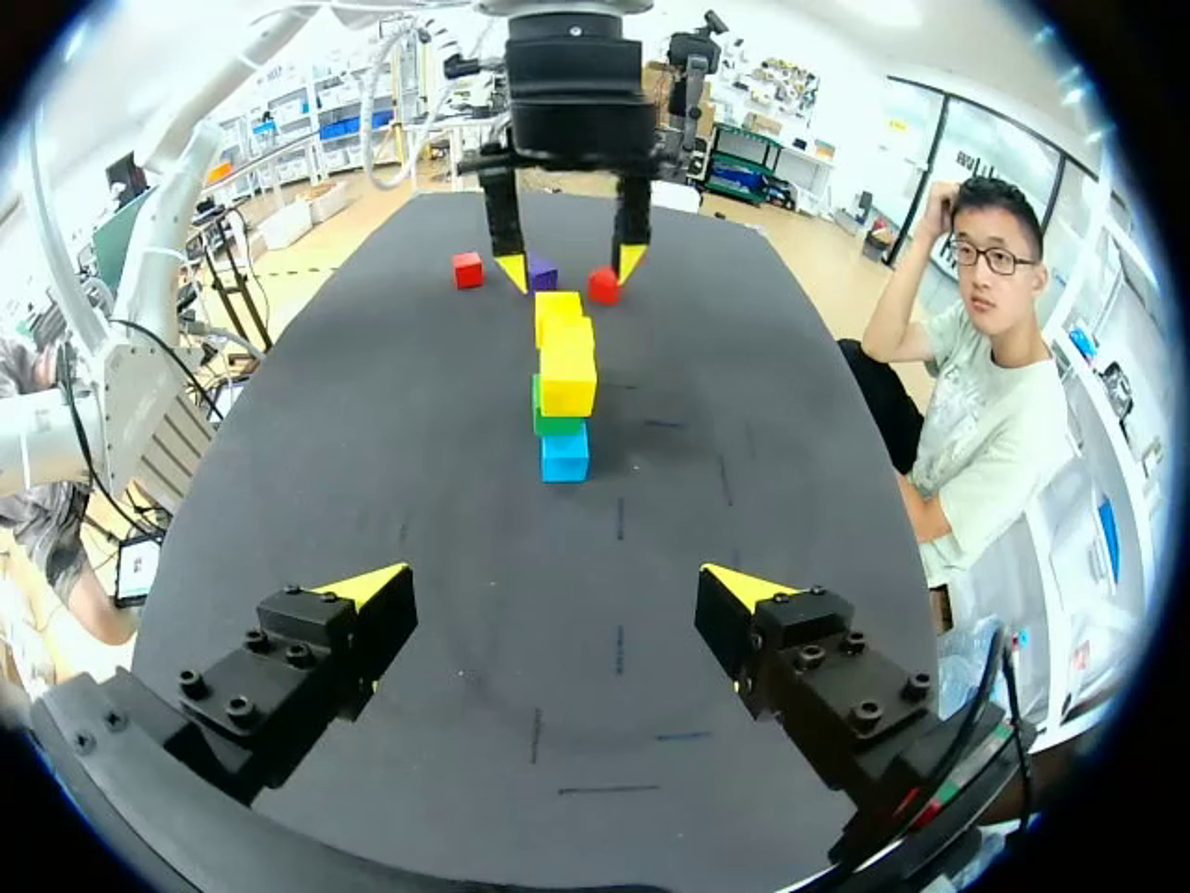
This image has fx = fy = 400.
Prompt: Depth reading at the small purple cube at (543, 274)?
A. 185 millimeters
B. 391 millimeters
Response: B.

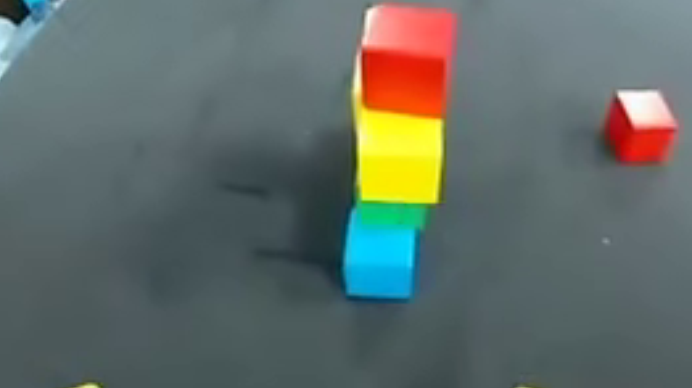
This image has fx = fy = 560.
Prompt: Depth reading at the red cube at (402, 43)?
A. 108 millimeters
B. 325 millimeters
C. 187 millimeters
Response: C.

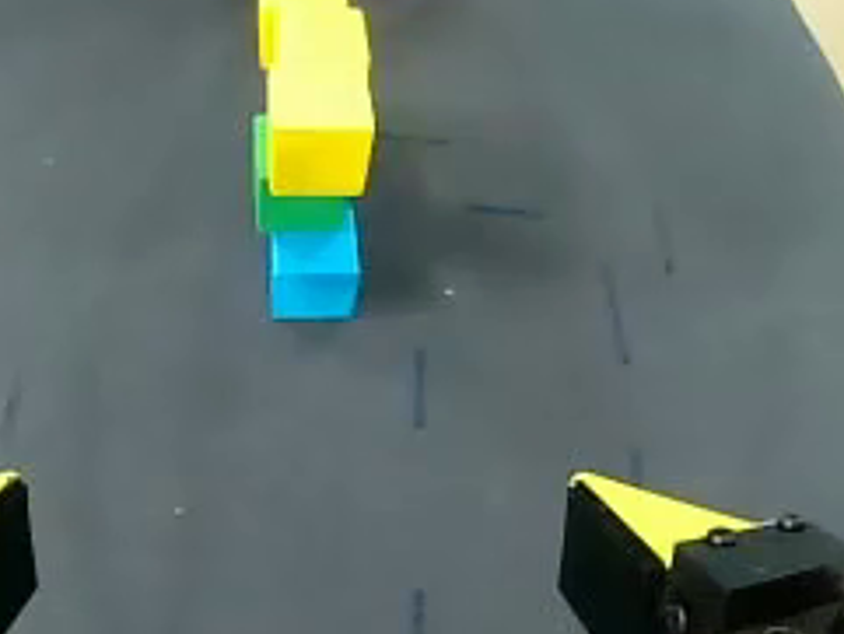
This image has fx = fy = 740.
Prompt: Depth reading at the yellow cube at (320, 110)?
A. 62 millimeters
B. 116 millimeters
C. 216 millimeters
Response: C.

